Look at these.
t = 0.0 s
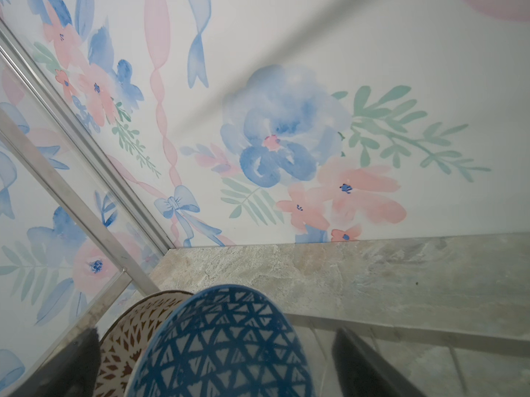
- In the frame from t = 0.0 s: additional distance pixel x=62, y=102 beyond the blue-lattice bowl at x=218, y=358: 11 inches.
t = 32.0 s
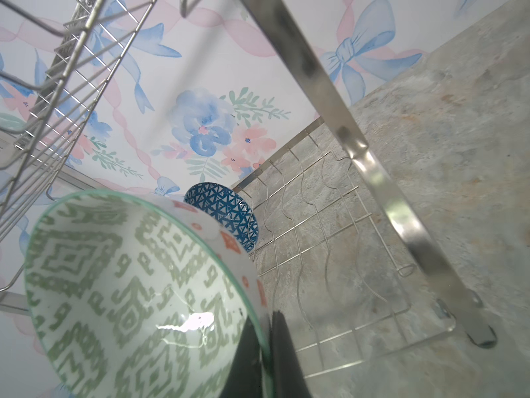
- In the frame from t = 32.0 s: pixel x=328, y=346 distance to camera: 9 inches.
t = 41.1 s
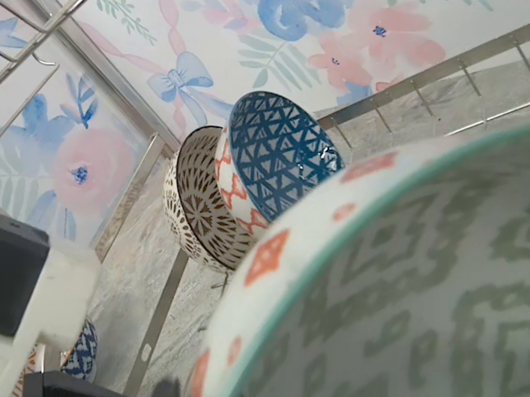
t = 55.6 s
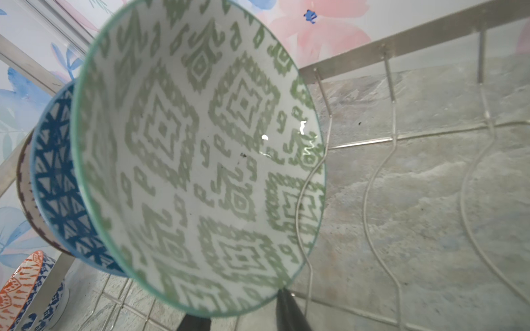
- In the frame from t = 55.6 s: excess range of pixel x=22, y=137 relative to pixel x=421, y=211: 9 inches.
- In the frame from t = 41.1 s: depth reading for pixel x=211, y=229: 15 inches.
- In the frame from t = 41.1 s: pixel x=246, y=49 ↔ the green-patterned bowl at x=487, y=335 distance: 21 inches.
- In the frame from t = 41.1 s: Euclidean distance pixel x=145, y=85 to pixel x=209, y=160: 17 inches.
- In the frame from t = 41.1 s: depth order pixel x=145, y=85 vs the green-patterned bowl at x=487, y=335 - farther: Pixel x=145, y=85.
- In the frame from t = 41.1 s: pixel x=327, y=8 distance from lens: 21 inches.
